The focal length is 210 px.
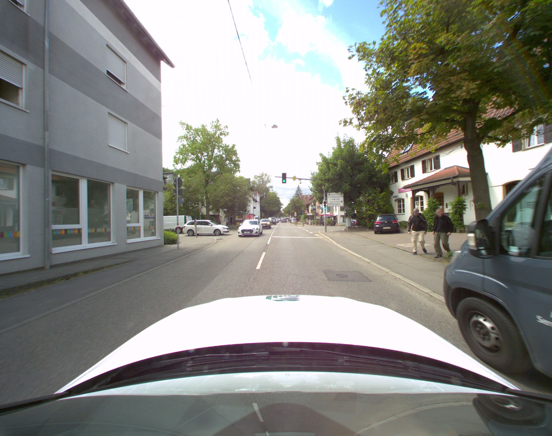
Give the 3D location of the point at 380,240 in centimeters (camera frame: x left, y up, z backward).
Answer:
(-612, -142, -1263)

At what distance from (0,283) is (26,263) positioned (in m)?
1.39

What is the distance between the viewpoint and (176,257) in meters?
8.61

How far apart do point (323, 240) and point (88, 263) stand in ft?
39.5

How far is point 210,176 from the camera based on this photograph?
124 ft

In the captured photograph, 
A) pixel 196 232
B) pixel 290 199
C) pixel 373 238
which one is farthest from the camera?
pixel 290 199

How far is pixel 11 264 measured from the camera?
5.61 metres

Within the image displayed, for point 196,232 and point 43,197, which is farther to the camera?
point 196,232

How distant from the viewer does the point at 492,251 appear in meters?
2.04

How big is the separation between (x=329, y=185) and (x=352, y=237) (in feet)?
22.8

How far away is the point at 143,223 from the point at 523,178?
42.1ft

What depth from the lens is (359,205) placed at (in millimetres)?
19856

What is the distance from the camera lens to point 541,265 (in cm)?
162

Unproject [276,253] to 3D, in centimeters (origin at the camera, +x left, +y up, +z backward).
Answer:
(15, -159, -900)

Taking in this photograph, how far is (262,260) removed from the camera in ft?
24.8

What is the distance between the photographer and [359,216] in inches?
787

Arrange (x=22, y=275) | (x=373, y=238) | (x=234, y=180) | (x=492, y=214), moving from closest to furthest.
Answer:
(x=492, y=214)
(x=22, y=275)
(x=373, y=238)
(x=234, y=180)

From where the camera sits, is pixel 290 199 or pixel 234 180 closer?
pixel 234 180

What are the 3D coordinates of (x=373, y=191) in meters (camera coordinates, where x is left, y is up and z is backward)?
(-8.88, 2.38, -19.66)

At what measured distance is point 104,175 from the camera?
8428mm

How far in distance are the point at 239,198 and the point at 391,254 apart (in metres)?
24.4

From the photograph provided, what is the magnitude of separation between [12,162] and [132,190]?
4.53 metres

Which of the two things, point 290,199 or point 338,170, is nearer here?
point 338,170
